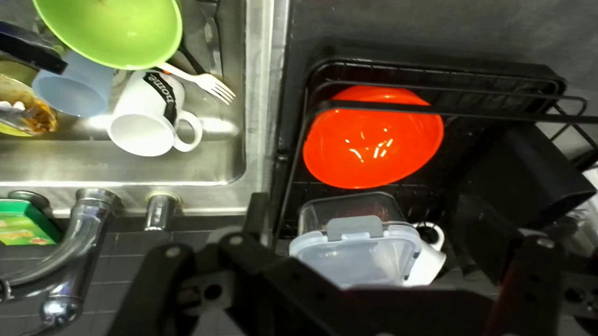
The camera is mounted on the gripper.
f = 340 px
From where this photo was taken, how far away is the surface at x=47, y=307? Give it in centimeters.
41.6 cm from the camera.
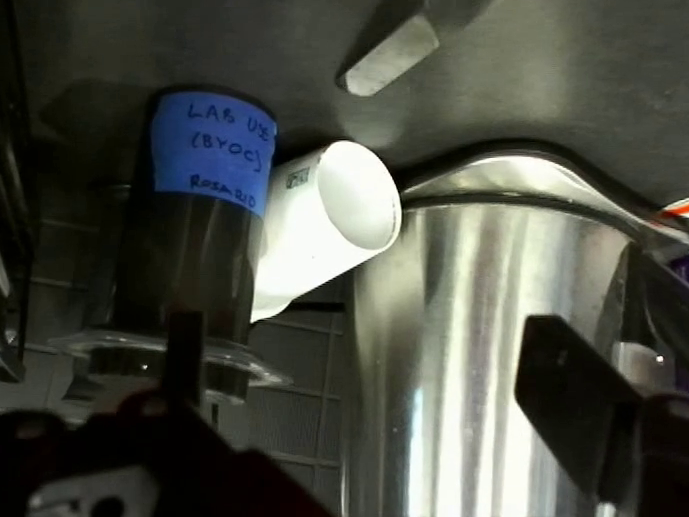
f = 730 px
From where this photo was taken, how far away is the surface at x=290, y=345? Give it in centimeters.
54.9 cm from the camera.
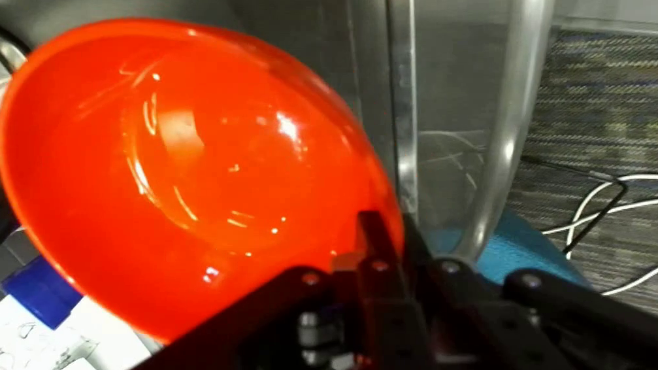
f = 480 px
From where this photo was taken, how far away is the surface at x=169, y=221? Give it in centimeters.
19.9 cm from the camera.
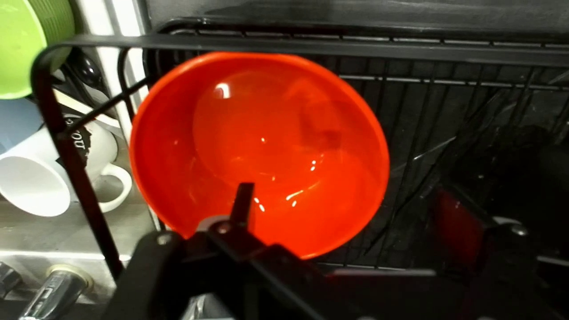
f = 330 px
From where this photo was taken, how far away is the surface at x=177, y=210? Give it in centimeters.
20.0 cm from the camera.
